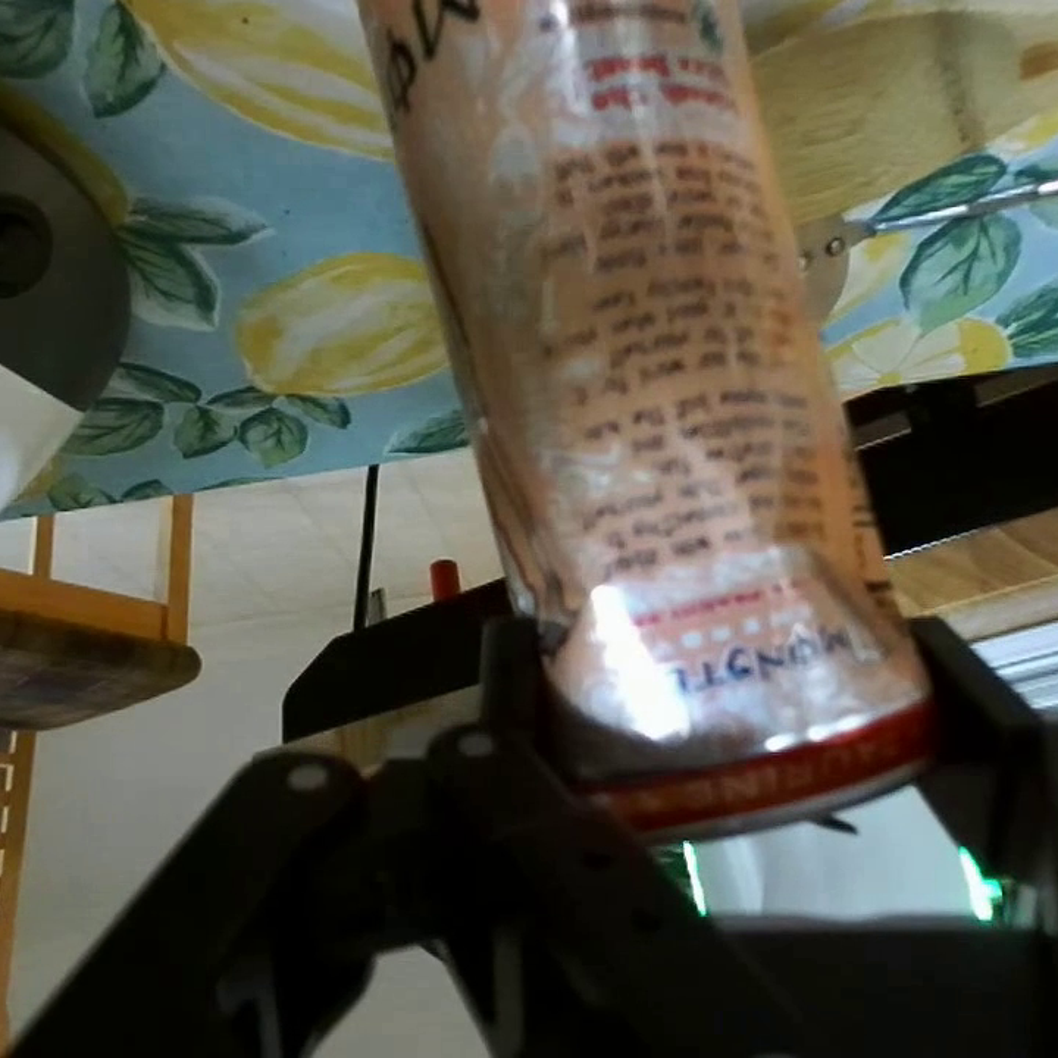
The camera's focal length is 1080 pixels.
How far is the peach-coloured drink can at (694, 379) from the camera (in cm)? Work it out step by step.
Actual size: about 5.0 cm
Edges: (471, 438), (818, 347)
Size in the image = sqrt((818 - 471)^2 + (438 - 347)^2) = 359 px
Depth = focal length * actual size / size in the image = 1080 * 5.0 / 359 = 15.0 cm
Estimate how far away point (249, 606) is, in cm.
259.4
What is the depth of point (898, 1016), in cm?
8.4
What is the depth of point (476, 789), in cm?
11.2
